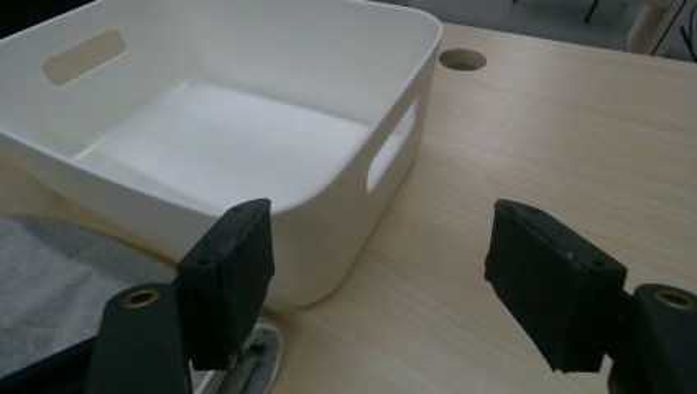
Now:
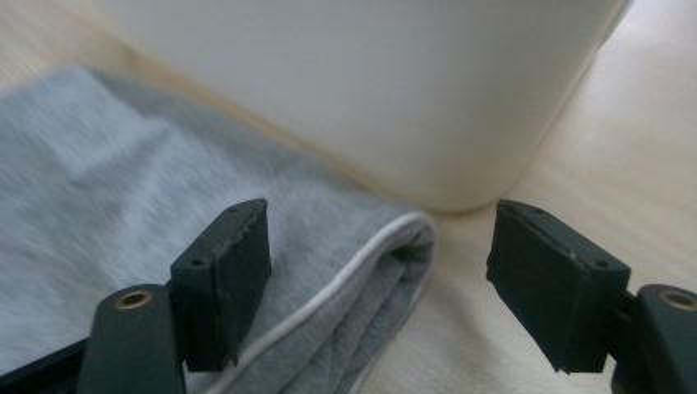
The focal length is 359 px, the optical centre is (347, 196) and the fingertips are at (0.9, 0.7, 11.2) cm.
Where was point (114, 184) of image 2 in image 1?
[44, 321]
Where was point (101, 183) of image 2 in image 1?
[33, 322]
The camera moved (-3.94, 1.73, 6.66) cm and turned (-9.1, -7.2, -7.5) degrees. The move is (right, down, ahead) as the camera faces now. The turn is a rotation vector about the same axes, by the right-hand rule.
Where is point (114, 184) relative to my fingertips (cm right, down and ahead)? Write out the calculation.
Same point in image 1: (44, 321)
Lens distortion: small
Corrected for the turn = (44, 321) rotated by (9.1, 7.2, 7.5) degrees = (114, 219)
Parallax in y = 219 - 184 = 35 px
Pixels from centre = 219 - 196 = 23 px
Depth = (focal length × move down - pixels from centre × move ahead) / parallax = (359 × 1.73 - 23 × 6.66) / 35 = (621.07 - 153.18) / 35 = 467.89 / 35 = 13.4 cm
Right of the camera = (x - centre x) × depth / focal length = (114 - 347) × 13.4 / 359 = -8.7 cm
Down from the camera = (y - centre y) × depth / focal length = (184 - 196) × 13.4 / 359 = -0.4 cm
Offset = (right, down, depth) - fingertips = (-8.7, -0.4, 13.4) - (0.9, 0.7, 11.2) = (-9.6, -1.1, 2.2) cm
Between the fingers? no
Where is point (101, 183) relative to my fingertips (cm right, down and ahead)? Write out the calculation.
Same point in image 1: (33, 322)
Lens distortion: small
Corrected for the turn = (33, 322) rotated by (9.1, 7.2, 7.5) degrees = (105, 219)
Parallax in y = 219 - 183 = 36 px
Pixels from centre = 219 - 196 = 23 px
Depth = (focal length × move down - pixels from centre × move ahead) / parallax = (359 × 1.73 - 23 × 6.66) / 36 = (621.07 - 153.18) / 36 = 467.89 / 36 = 13.0 cm
Right of the camera = (x - centre x) × depth / focal length = (101 - 347) × 13.0 / 359 = -8.9 cm
Down from the camera = (y - centre y) × depth / focal length = (183 - 196) × 13.0 / 359 = -0.5 cm
Offset = (right, down, depth) - fingertips = (-8.9, -0.5, 13.0) - (0.9, 0.7, 11.2) = (-9.8, -1.2, 1.8) cm
Between the fingers? no
